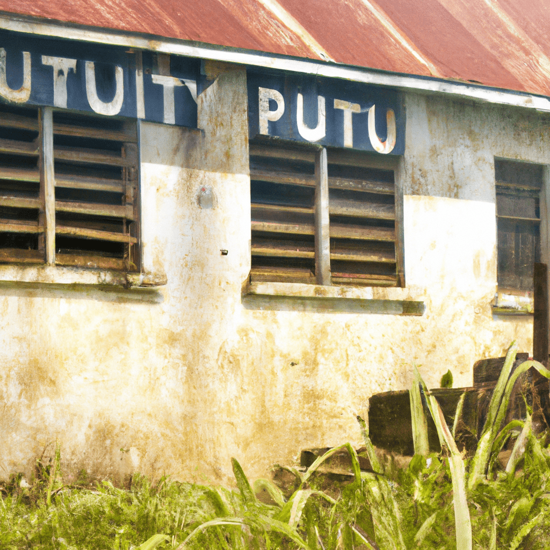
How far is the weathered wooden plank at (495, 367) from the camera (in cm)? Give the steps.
Opposite edges: (473, 370), (528, 358)
Actual size ≈ 40.3 cm
Size in pixels = √((528 - 473)² + (370 - 358)²) = 56 px
Focal length ≈ 1320 px
Distance = focal length · actual size / size in pixels = 1320 · 40.3 / 56 = 949.9 cm
